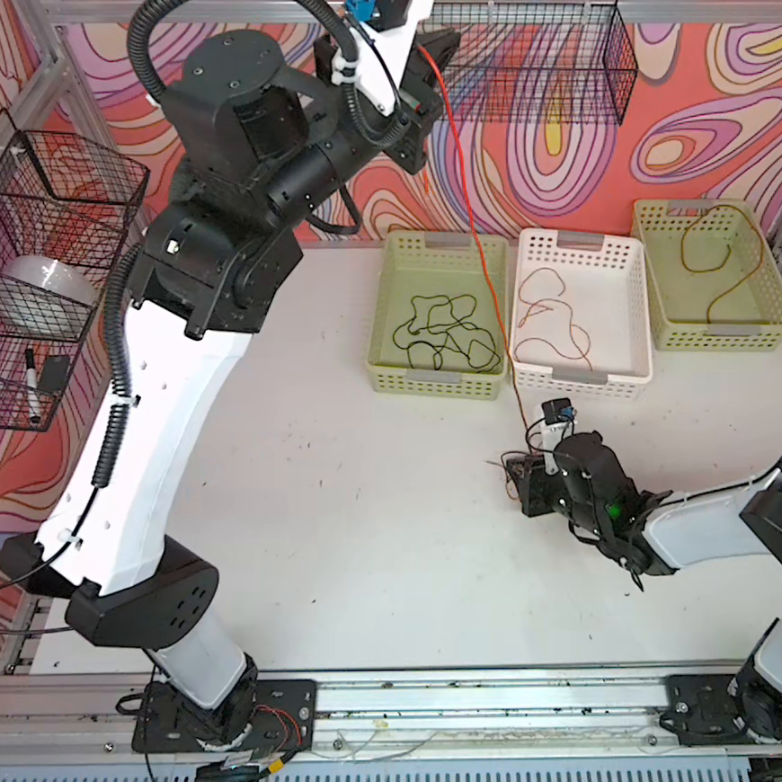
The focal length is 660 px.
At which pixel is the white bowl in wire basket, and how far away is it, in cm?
(60, 283), 74.5 cm
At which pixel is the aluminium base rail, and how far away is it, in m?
(589, 716), 0.758 m
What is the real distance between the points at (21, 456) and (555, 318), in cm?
81.4
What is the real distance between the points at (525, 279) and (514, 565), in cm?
51.0
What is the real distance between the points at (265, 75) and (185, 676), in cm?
50.6
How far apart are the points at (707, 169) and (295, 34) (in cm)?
74.1
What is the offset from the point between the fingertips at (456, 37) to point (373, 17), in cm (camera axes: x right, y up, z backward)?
-5.2, -3.8, 12.0
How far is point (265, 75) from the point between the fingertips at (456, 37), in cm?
20.2
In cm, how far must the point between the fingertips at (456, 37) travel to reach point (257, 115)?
20.8
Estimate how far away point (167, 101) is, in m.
0.359
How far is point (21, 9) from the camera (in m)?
0.891
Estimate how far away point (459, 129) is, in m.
1.107
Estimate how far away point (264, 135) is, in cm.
38.1
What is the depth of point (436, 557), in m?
0.865
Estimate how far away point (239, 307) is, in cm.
40.7
